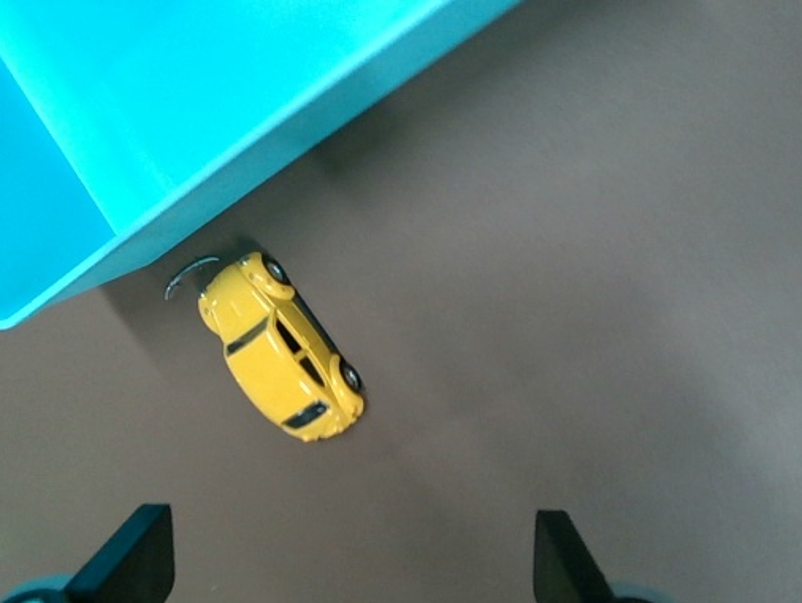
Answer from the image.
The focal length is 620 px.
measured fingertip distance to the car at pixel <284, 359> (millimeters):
151
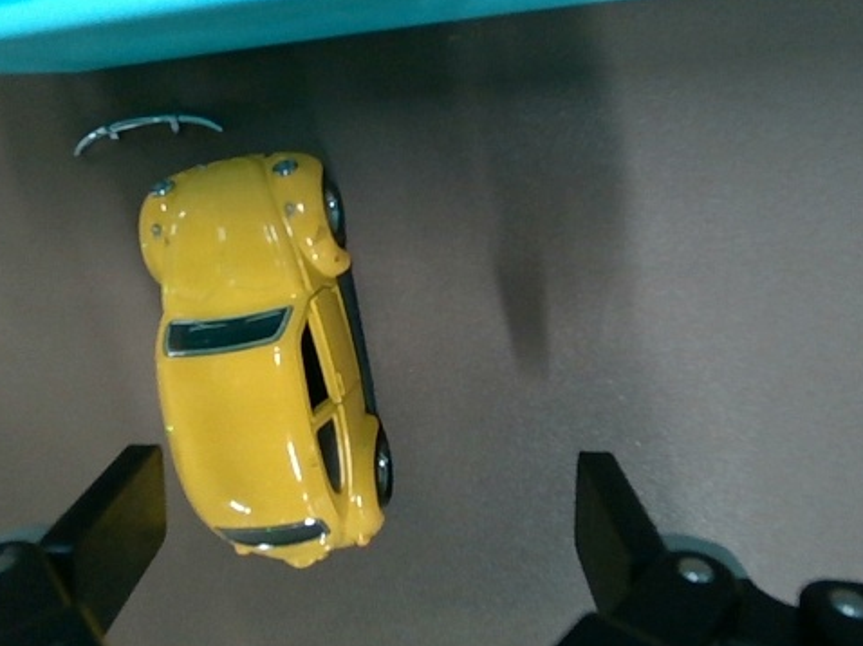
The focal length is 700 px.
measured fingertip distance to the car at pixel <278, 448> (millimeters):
25
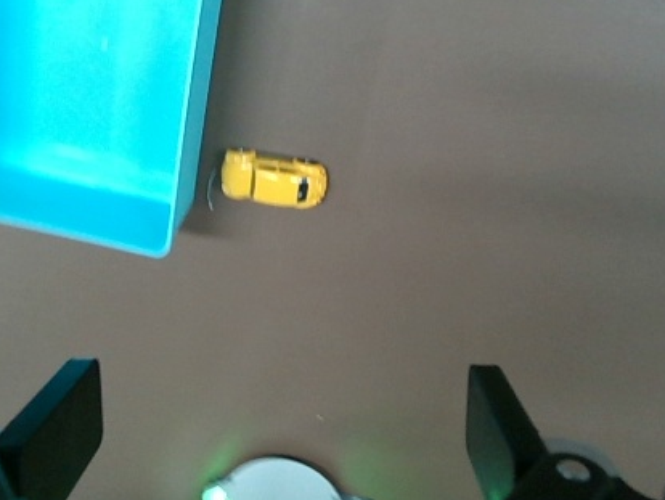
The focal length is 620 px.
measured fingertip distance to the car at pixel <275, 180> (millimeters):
447
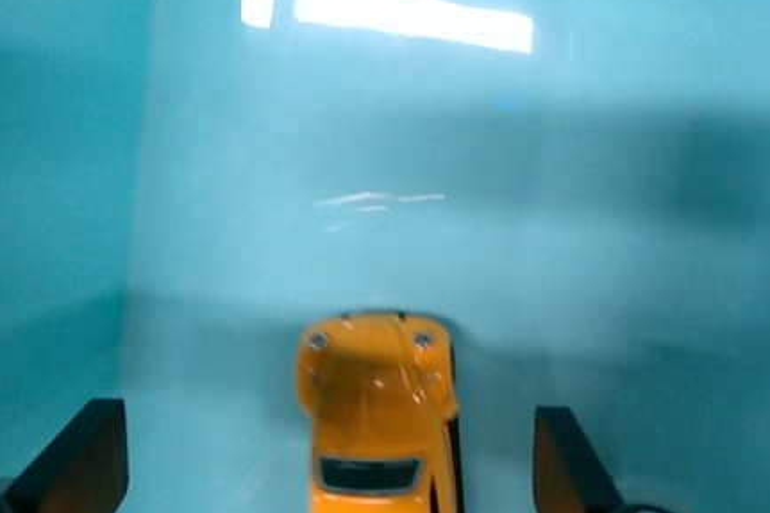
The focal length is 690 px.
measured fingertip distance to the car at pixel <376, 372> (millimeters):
45
